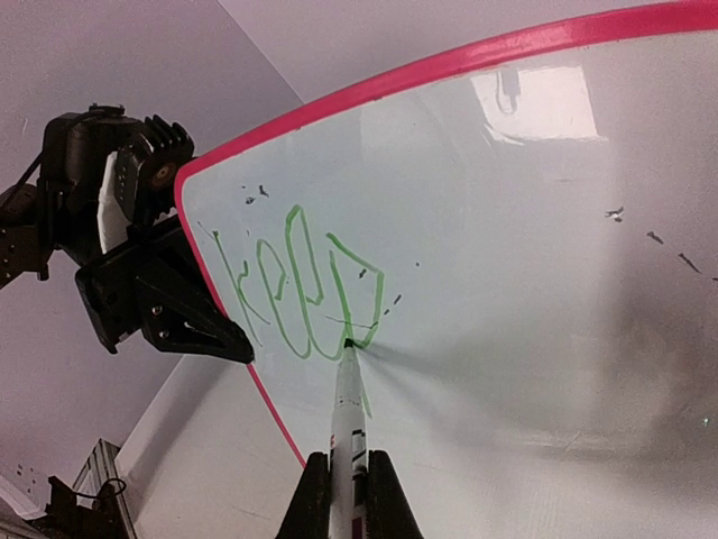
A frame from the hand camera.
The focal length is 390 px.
Query: What's the depth to the white marker at (349, 427)? Tell me briefly.
Result: Depth: 10.6 centimetres.
Query: What's the depth to pixel (304, 211)? Tell me briefly.
Result: Depth: 12.9 centimetres.
Query: What's the depth to pixel (498, 25)? Tell me briefly.
Result: Depth: 34.6 centimetres.
Query: What's the depth to pixel (536, 126)? Tell me briefly.
Result: Depth: 7.1 centimetres.
Query: What's the depth to pixel (359, 325)? Tell me briefly.
Result: Depth: 14.0 centimetres.
Query: What's the depth to pixel (632, 376)? Tell me briefly.
Result: Depth: 8.3 centimetres.
